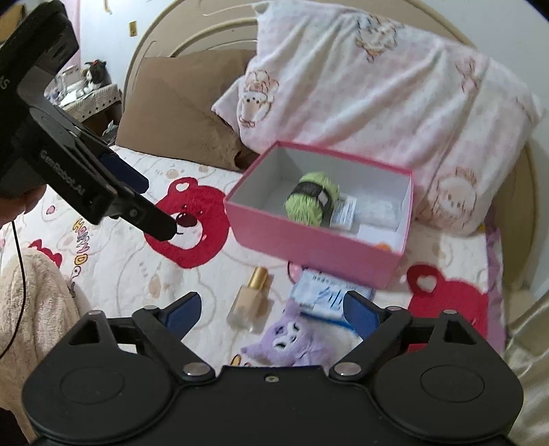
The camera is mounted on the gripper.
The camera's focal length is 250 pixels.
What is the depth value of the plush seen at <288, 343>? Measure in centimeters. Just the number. 31.5
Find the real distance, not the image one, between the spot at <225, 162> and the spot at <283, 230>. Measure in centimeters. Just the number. 31.0
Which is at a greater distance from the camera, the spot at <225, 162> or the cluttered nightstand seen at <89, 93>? cluttered nightstand seen at <89, 93>
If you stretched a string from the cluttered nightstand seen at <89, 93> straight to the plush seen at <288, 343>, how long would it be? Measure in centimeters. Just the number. 169.2
